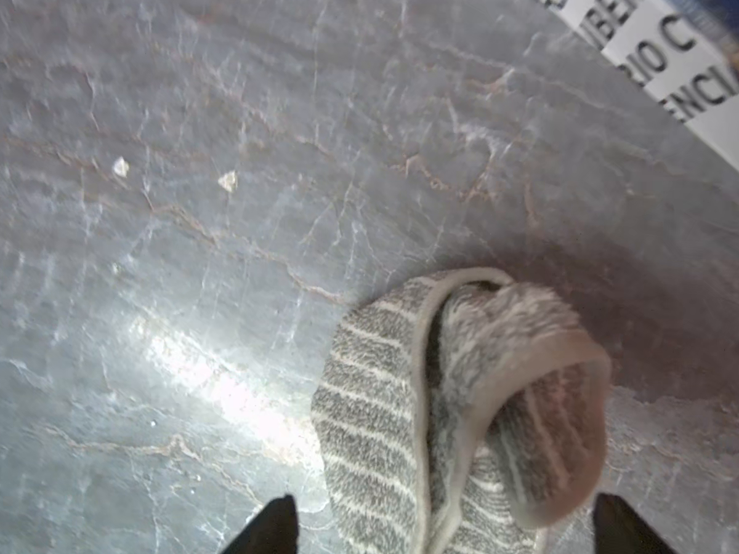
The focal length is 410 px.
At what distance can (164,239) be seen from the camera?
209mm

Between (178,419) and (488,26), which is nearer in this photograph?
(488,26)

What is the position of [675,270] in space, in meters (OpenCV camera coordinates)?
(0.144, -0.003, 0.173)

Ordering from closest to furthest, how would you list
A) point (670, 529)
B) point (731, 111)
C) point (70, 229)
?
point (731, 111) < point (670, 529) < point (70, 229)

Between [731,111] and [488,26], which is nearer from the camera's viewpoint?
[731,111]

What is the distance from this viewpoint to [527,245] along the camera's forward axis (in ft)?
0.603

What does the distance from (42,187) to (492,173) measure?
205 millimetres

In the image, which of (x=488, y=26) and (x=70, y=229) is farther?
(x=70, y=229)

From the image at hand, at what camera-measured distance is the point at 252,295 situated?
20.3cm

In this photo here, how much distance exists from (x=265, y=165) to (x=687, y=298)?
0.674 ft

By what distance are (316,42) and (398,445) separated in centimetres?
16.7

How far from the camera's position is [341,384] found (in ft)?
0.592

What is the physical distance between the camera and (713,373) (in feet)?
0.561

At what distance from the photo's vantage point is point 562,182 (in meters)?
0.181

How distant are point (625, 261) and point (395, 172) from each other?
4.51 inches

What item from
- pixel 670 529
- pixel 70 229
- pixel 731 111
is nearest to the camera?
pixel 731 111

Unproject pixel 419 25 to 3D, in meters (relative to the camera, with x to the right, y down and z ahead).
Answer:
(0.024, -0.107, 0.190)

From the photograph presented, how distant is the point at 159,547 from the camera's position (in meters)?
0.210

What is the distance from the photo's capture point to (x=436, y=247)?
0.190m

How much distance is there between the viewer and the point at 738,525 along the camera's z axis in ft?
0.556

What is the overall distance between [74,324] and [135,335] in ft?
0.091

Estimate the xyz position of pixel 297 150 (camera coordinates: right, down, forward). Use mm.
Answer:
(-31, -54, 199)

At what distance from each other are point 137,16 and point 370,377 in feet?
0.604
